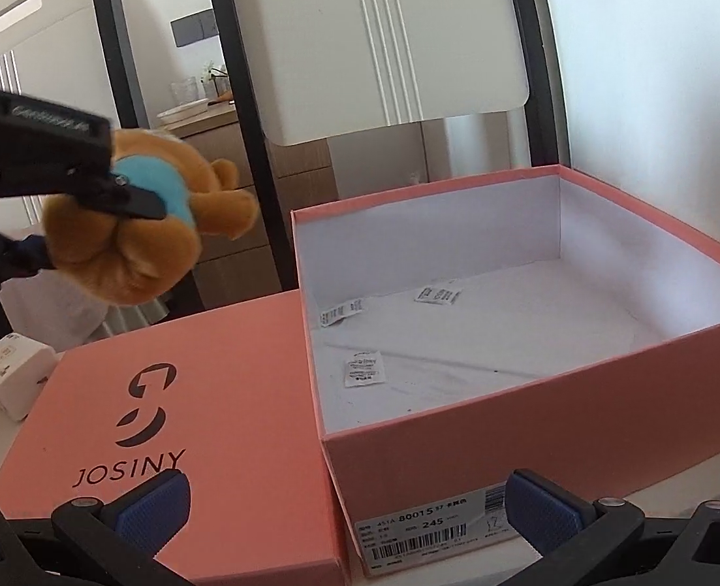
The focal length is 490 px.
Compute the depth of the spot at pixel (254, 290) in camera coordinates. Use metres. 1.080m
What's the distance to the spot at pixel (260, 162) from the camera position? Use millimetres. 480mm
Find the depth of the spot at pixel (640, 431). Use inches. 8.5in
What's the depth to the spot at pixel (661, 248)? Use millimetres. 341mm
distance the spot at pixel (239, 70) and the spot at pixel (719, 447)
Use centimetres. 51.7cm
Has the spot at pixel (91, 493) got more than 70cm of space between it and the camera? no
